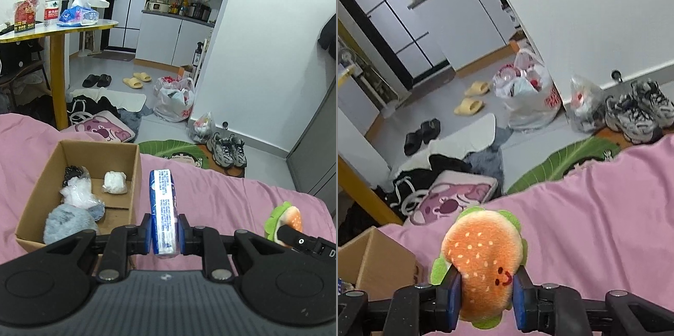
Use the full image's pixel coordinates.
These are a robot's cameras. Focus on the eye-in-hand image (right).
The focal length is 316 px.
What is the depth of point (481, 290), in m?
0.12
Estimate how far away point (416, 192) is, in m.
1.28
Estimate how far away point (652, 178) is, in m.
0.31
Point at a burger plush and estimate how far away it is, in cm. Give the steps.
Location: (484, 261)
Endpoints: (460, 320), (496, 211)
Span in pixels = √((496 − 460)² + (320 − 211)²) = 115 px
Actual span ≈ 5.0 cm
Depth = focal length × actual span ÷ span in pixels = 316 × 5.0 ÷ 115 = 13.7 cm
